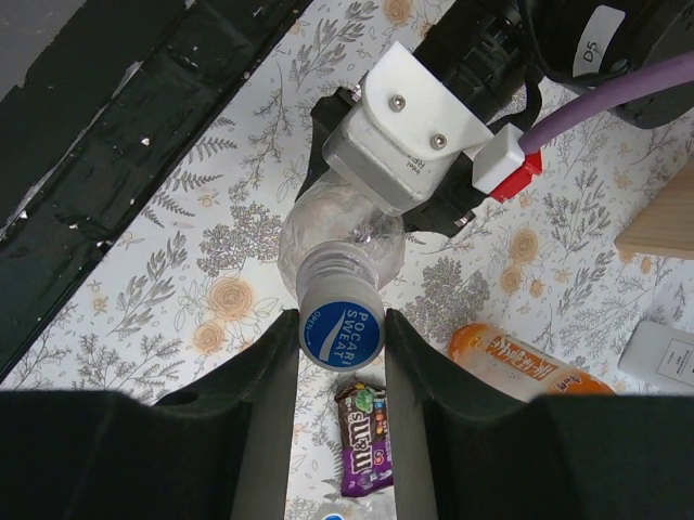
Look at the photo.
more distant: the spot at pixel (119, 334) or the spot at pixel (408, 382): The spot at pixel (119, 334)
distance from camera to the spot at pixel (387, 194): 15.8 cm
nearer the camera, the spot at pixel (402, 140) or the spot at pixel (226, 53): The spot at pixel (402, 140)
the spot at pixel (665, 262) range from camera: 55.6 cm
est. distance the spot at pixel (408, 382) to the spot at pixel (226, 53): 37.0 cm
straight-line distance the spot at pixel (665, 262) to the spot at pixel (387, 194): 56.8 cm
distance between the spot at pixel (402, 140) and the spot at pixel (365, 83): 2.3 cm
